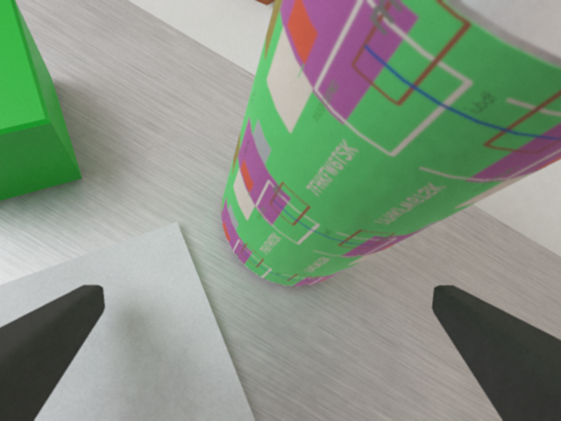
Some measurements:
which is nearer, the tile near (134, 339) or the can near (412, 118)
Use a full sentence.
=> Measured from the camera, the closer of the tile near (134, 339) and the can near (412, 118) is the can.
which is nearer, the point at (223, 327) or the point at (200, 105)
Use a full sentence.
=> Measured from the camera, the closer of the point at (223, 327) and the point at (200, 105) is the point at (223, 327).
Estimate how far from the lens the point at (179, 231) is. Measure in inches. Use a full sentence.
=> The point at (179, 231) sits 6.1 in from the camera.
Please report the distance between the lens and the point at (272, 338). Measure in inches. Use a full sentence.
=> The photo places the point at (272, 338) at a depth of 6.1 in.
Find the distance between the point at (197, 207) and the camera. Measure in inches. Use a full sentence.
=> In this image, the depth of the point at (197, 207) is roughly 6.4 in.
